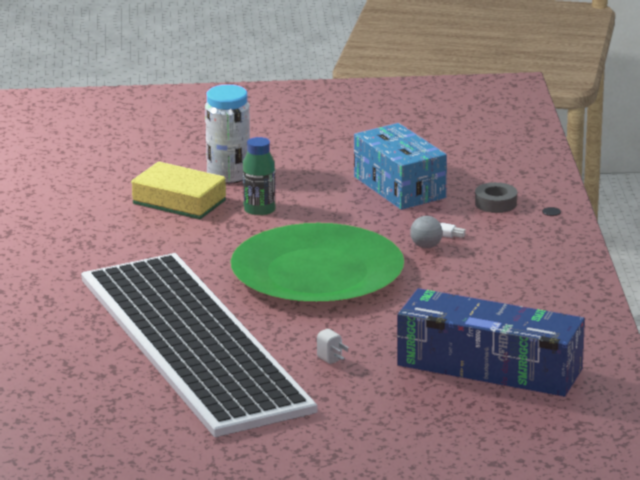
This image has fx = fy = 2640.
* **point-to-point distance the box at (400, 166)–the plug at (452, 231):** 0.12 meters.
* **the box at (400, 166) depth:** 3.54 meters.
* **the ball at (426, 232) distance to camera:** 3.44 meters.
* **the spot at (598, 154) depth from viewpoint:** 4.76 meters.
